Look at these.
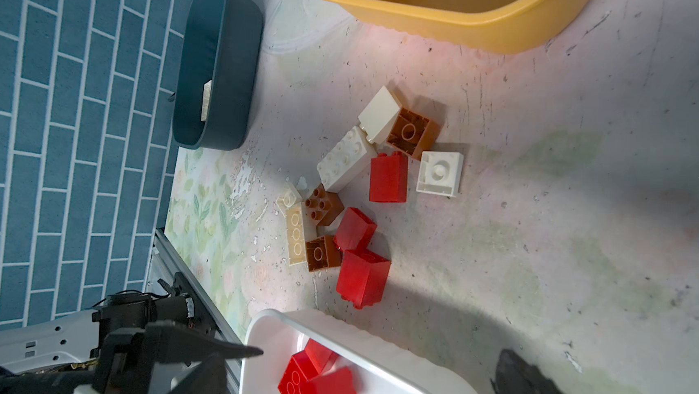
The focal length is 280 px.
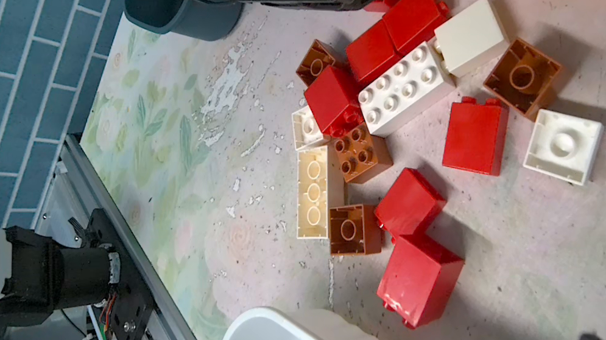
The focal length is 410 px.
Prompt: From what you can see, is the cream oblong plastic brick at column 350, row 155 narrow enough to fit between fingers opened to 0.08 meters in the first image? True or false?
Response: True

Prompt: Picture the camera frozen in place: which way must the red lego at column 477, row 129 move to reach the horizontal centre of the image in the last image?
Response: Left

